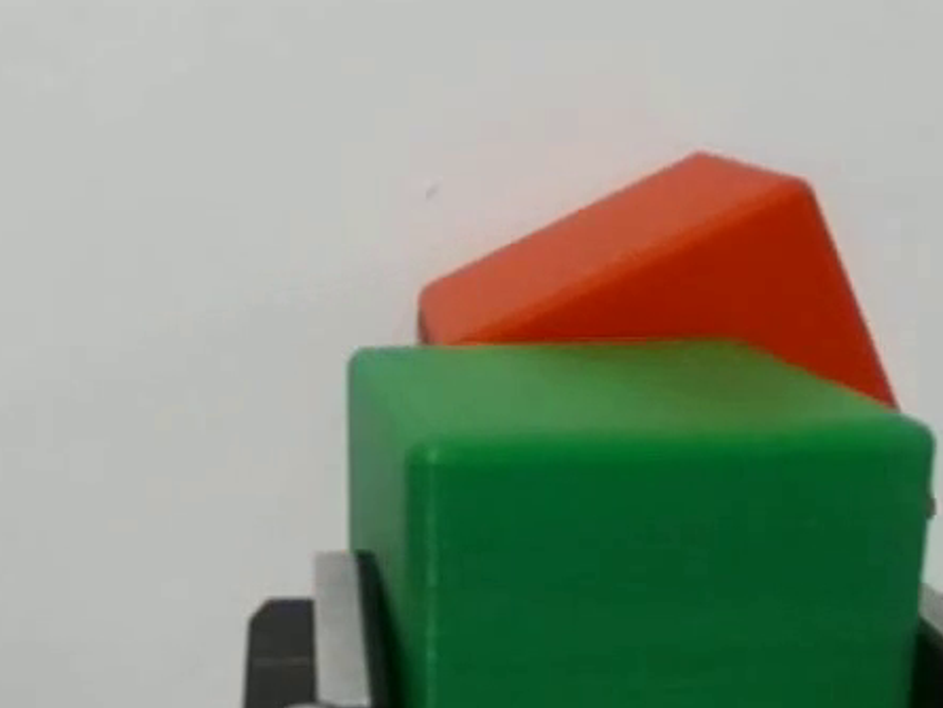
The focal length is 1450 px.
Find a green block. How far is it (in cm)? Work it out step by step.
Position in the image: (638, 503)
Opposite edges: (393, 628), (914, 628)
Size in the image = 914 − 393 = 521 px
Actual size ≈ 5.2 cm
Distance from the camera = focal length × actual size ÷ size in the image = 1450 × 5.2 ÷ 521 = 14.5 cm
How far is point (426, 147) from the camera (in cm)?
22.5
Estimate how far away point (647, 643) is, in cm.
14.3
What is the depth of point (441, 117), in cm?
22.3
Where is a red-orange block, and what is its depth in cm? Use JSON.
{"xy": [694, 255], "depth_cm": 18.1}
